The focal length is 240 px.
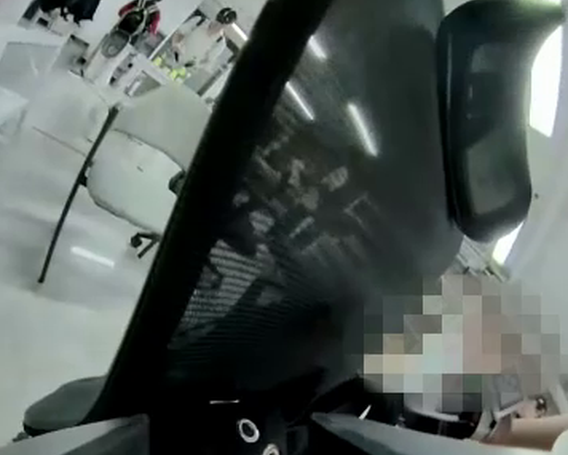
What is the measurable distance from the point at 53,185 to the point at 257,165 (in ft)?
5.00

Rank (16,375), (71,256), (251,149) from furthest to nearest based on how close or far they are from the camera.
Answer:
(71,256), (16,375), (251,149)

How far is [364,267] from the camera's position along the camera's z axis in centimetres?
25.5

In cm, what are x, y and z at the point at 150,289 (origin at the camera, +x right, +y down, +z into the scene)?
(-6.9, 3.0, 11.0)

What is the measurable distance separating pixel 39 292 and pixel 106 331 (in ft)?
0.99

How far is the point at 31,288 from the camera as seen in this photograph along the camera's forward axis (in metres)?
0.56

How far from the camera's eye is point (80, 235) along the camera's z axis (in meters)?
0.95

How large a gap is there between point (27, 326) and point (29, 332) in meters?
0.03

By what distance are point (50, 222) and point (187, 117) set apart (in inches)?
31.47

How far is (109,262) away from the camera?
0.99m

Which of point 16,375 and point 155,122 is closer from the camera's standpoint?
point 16,375

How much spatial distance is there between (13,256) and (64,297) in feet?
0.88

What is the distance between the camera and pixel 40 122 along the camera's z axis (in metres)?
1.29

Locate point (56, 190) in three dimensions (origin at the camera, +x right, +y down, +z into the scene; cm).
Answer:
(-120.0, -29.1, 100.4)

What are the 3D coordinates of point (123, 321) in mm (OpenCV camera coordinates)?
(-680, 373, 823)

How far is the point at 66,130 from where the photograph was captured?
1496 millimetres

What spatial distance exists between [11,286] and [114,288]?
0.45 meters

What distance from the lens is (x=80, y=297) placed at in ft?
2.37

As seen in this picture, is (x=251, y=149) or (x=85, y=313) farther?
(x=85, y=313)

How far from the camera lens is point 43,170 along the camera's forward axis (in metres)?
1.02

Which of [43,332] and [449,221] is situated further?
[43,332]

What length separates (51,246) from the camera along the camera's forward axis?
2.026ft

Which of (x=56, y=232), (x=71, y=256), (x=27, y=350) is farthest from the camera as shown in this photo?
(x=71, y=256)
